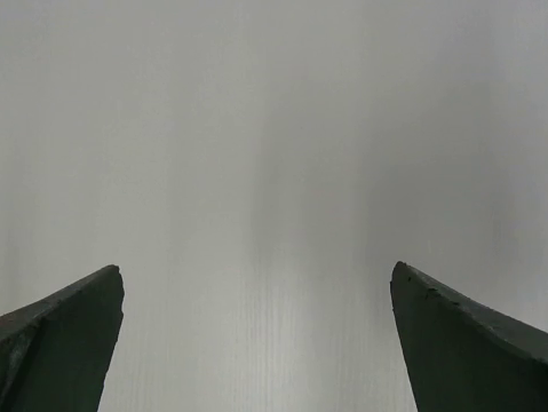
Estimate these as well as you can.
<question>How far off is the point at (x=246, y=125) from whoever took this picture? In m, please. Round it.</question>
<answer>about 0.31 metres</answer>
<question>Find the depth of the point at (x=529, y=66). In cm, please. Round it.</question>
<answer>about 23 centimetres</answer>
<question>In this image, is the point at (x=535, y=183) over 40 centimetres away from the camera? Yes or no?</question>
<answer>no</answer>
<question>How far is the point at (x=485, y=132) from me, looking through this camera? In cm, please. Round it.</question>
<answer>about 23 centimetres</answer>
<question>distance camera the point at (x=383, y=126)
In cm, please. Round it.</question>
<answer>about 26 centimetres</answer>
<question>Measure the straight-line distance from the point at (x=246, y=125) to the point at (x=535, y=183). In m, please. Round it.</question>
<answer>about 0.18 metres</answer>
